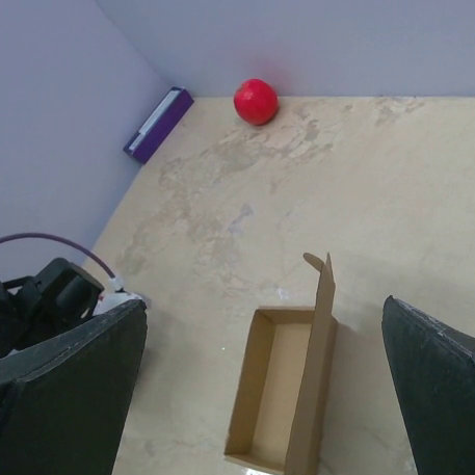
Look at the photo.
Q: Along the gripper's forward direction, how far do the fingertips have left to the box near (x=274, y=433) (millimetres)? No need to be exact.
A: about 67 millimeters
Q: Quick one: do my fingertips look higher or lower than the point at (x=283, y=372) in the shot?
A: higher
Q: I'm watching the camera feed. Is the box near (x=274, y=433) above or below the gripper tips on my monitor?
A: below
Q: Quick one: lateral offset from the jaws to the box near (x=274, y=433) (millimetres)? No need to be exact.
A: right by 12 millimeters
